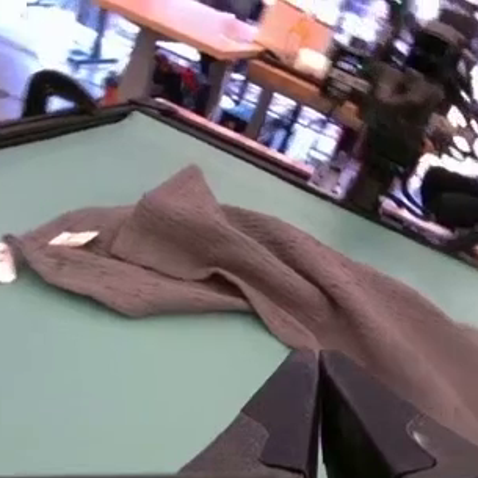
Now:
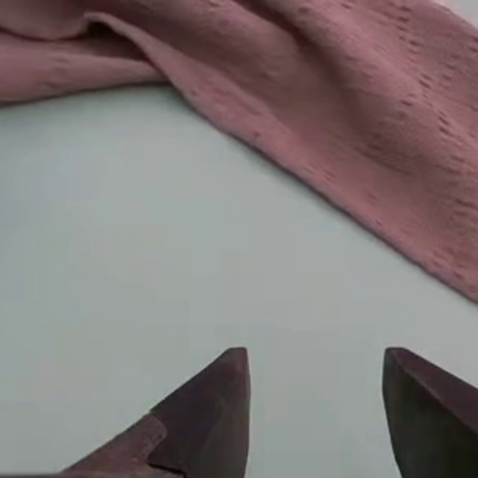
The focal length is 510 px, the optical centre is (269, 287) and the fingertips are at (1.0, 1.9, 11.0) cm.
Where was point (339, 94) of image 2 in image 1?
[353, 335]
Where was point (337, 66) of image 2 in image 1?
[353, 319]
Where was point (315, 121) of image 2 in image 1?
[340, 347]
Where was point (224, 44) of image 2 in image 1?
[290, 296]
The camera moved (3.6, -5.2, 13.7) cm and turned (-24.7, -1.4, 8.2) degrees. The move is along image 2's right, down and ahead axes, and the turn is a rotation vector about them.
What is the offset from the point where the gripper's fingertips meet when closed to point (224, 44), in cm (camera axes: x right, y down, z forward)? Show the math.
Match in image 1: (290, 296)
Lens distortion: small
With the camera's turn undone = (290, 296) rotated by (24.7, 1.4, -8.2) degrees = (289, 59)
Parallax in x = 289 - 224 = 65 px
Pixels from centre = 289 - 269 = 20 px
Depth = (focal length * move right - pixels from centre * move ahead) / parallax = (510 * 3.6 - 20 * 13.7) / 65 = (1836 - 274) / 65 = 1562 / 65 = 24.0 cm
Right of the camera = (x - centre x) * depth / focal length = (224 - 269) * 24.0 / 510 = -2.1 cm
Down from the camera = (y - centre y) * depth / focal length = (44 - 287) * 24.0 / 510 = -11.4 cm
From the fingertips = (right, down, depth) - fingertips = (-2.1, -11.4, 24.0) - (1.0, 1.9, 11.0) = (-3.1, -13.3, 13.0) cm
If I closed now, would that point be between the fingertips? no
